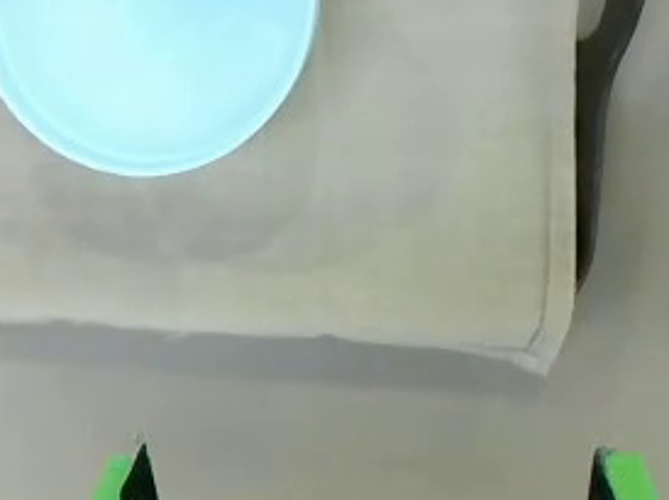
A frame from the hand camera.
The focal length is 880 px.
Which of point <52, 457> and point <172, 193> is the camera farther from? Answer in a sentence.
Point <52, 457> lies farther out.
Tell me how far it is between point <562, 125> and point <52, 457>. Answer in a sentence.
It's about 266 millimeters.
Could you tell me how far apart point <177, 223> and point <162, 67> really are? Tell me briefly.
About 78 millimeters.
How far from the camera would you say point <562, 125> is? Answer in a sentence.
I'd estimate 290 millimeters.
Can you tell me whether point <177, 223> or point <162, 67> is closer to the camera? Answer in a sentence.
I'd say point <162, 67>.
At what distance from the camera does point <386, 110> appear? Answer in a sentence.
It's roughly 305 millimeters from the lens.
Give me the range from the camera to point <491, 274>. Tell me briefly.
Estimated at 305 millimeters.
